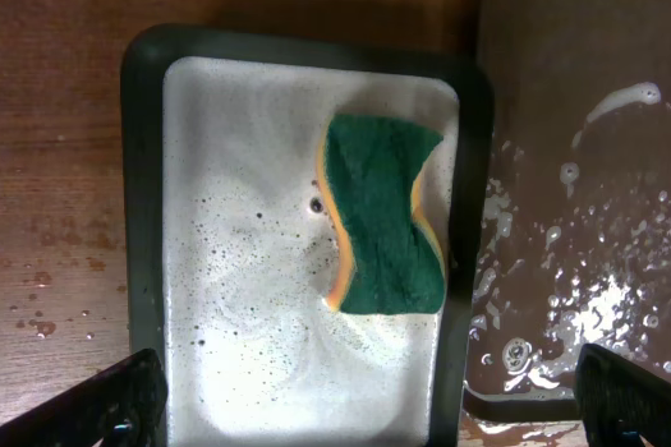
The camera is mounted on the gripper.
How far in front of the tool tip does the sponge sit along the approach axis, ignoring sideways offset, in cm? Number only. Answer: 14.4
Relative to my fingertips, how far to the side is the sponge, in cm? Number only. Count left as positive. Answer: -0.6
